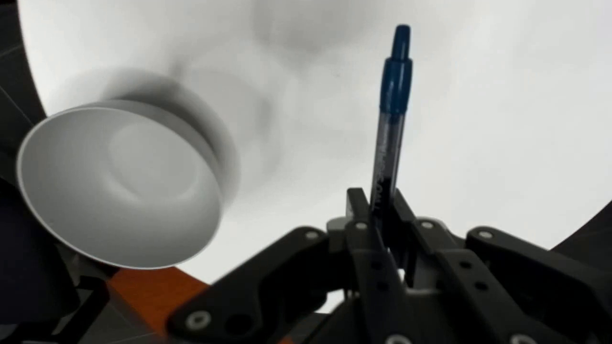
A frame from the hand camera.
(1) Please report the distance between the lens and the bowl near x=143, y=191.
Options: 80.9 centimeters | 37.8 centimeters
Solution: 37.8 centimeters
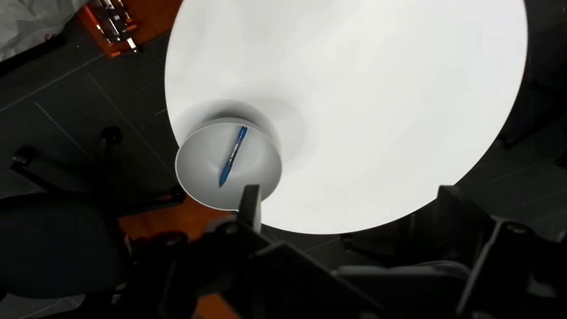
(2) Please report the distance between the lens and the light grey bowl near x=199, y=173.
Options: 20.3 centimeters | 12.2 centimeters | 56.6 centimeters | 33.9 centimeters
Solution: 56.6 centimeters
